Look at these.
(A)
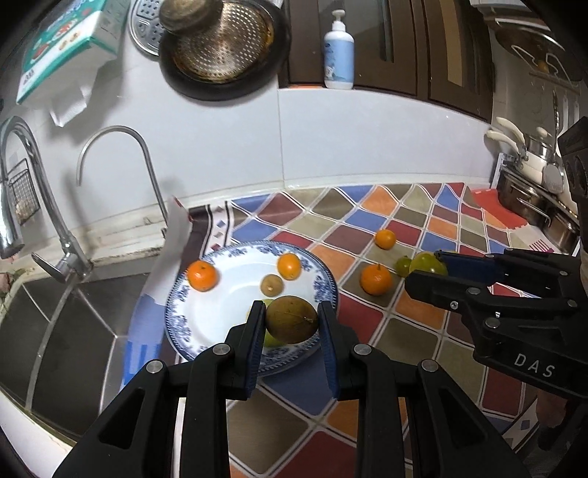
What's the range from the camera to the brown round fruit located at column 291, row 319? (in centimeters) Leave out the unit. 10.2
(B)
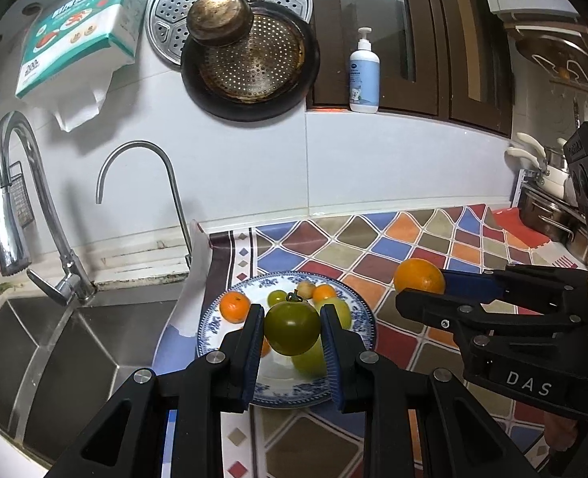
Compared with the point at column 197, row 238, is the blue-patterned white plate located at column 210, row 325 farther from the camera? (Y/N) N
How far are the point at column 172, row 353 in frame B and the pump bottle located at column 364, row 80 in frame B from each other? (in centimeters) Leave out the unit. 54.8
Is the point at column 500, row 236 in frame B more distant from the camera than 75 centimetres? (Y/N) N
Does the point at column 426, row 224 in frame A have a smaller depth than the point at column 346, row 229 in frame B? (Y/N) Y
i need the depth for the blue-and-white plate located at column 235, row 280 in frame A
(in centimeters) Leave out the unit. 30.6
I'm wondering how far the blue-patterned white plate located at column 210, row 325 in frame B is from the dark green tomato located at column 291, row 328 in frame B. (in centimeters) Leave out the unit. 22.4
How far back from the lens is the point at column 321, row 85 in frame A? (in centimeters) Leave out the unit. 38.2
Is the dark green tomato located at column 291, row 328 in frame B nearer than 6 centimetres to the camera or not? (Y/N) N
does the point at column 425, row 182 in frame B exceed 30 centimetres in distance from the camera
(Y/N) Y
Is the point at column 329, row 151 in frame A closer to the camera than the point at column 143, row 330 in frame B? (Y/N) N
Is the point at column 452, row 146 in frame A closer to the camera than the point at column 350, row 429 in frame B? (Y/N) N
